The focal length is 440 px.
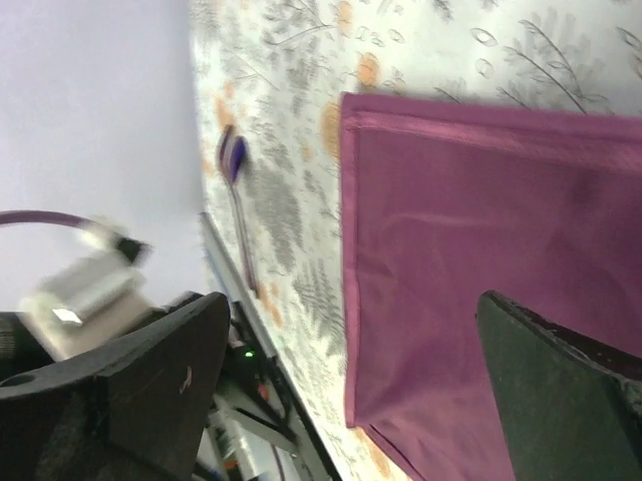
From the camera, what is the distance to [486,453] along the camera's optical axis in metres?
0.21

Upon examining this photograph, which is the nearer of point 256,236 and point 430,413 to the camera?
point 430,413

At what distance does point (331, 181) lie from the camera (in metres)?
0.30

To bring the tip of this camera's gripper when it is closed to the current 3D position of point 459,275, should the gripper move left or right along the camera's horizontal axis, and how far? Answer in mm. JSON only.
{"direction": "right", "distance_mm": 53}

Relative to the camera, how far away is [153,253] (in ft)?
2.65

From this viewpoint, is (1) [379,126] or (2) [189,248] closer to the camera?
(1) [379,126]

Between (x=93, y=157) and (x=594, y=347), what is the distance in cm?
70.2

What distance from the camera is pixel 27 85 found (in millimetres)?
567

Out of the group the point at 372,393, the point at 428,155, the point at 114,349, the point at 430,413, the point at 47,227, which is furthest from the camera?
the point at 47,227

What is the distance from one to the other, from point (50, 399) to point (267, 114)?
1.133 feet

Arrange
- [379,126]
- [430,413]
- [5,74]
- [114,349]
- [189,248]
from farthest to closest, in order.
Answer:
[189,248]
[5,74]
[430,413]
[379,126]
[114,349]

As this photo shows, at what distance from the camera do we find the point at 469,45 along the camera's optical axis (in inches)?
6.58

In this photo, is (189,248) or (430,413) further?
(189,248)

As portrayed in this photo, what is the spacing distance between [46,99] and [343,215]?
516 millimetres

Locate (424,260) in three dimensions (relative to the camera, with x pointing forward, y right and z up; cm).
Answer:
(21.8, 5.3, -1.0)

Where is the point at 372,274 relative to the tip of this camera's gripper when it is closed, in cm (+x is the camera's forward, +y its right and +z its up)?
(11.1, 2.0, 0.0)

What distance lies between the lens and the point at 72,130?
621 millimetres

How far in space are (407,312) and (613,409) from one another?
175 mm

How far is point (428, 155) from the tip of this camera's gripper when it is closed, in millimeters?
83

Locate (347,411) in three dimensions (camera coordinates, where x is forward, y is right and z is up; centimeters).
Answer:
(30.8, 1.9, -12.3)

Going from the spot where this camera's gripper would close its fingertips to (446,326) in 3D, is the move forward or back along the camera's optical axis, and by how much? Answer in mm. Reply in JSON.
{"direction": "forward", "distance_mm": 65}

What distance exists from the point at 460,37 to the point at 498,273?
0.10 m

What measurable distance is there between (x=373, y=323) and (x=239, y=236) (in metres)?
0.34

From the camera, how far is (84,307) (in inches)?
9.25

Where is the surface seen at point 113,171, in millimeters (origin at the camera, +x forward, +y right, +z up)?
(682, -312, 104)

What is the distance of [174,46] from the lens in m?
0.61

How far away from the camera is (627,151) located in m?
0.12
